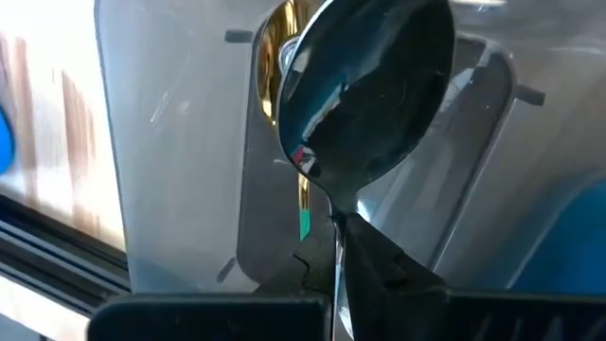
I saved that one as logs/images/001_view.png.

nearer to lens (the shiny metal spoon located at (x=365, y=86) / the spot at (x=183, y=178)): shiny metal spoon located at (x=365, y=86)
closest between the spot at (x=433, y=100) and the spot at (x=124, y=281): spot at (x=433, y=100)
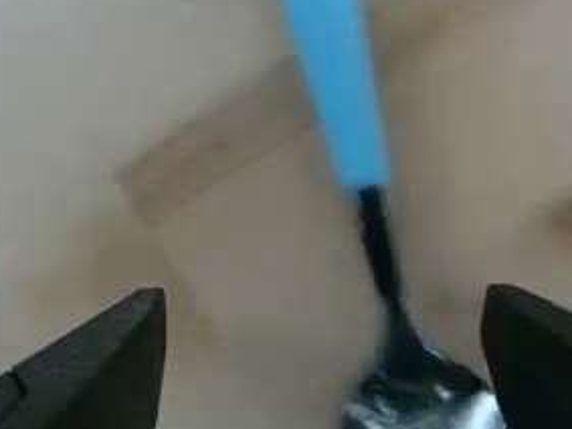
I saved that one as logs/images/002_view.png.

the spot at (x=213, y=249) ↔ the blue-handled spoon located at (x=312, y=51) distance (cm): 4
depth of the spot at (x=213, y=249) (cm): 12
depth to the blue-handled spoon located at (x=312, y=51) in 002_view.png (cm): 10
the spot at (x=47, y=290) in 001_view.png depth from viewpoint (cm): 27
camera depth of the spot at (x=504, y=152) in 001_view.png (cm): 15
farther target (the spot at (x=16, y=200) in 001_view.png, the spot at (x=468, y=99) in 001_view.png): spot at (x=16, y=200) in 001_view.png
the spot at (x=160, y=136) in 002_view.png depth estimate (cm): 11
